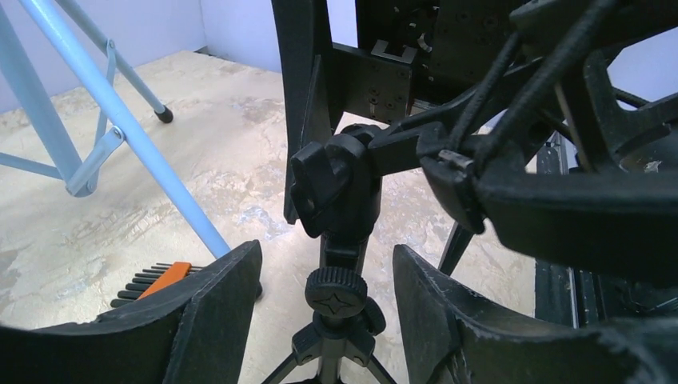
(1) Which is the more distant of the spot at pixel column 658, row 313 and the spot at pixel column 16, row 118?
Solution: It's the spot at pixel column 16, row 118.
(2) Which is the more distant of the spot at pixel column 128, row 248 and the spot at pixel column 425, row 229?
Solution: It's the spot at pixel column 425, row 229.
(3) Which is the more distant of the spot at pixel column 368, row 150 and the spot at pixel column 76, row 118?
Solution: It's the spot at pixel column 76, row 118.
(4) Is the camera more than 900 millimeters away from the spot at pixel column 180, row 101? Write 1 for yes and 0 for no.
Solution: 0
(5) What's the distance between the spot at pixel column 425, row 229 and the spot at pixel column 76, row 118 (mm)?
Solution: I get 501 millimeters.
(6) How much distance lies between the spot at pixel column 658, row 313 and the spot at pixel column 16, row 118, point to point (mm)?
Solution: That's roughly 763 millimeters.
